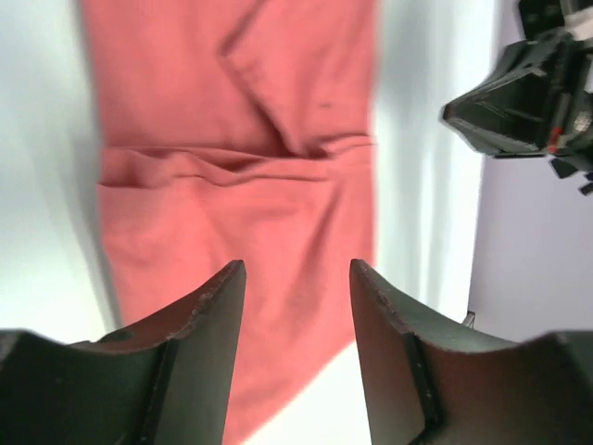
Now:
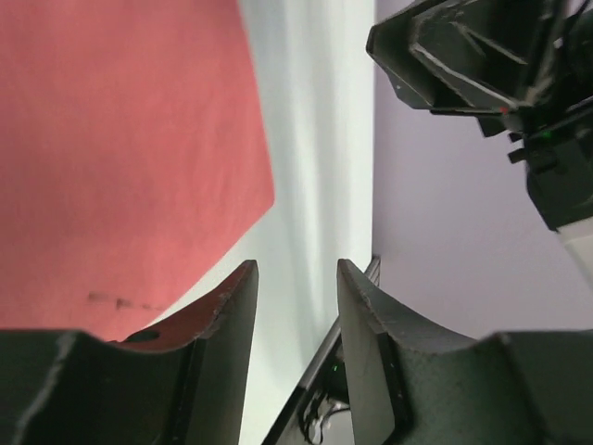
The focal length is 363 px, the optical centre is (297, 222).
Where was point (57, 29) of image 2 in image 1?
[311, 181]
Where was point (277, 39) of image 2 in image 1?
[414, 141]
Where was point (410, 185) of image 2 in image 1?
[512, 249]
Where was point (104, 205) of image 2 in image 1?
[311, 281]
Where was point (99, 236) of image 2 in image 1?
[305, 302]
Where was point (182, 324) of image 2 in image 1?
on the gripper
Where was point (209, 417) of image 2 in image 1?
on the gripper
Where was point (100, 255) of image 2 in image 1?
[304, 314]
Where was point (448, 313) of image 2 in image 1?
hidden
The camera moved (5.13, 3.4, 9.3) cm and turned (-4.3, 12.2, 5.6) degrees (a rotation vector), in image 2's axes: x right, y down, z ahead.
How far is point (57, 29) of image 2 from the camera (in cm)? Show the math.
Same point in image 1: (311, 181)
Lens distortion: small
With the camera's turn undone = (311, 181) rotated by (4.3, -12.2, -5.6) degrees = (227, 155)
Disparity in x = 227 - 57 = 170 px
Pixels from centre = 227 - 297 = -70 px
Depth = (focal length · move right - pixels from centre · move ahead) / disparity = (363 · 5.13 - (-70) · 9.3) / 170 = (1862.19 - (-651)) / 170 = 2513.19 / 170 = 14.8 cm
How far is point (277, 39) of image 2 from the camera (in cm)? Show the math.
Same point in image 1: (414, 141)
Lens distortion: small
With the camera's turn undone = (414, 141) rotated by (4.3, -12.2, -5.6) degrees = (325, 109)
Disparity in y = 109 - 39 = 70 px
Pixels from centre = 109 - 222 = -113 px
Depth = (focal length · move down - pixels from centre · move ahead) / disparity = (363 · 3.4 - (-113) · 9.3) / 70 = (1234.2 - (-1050.9)) / 70 = 2285.1 / 70 = 32.6 cm
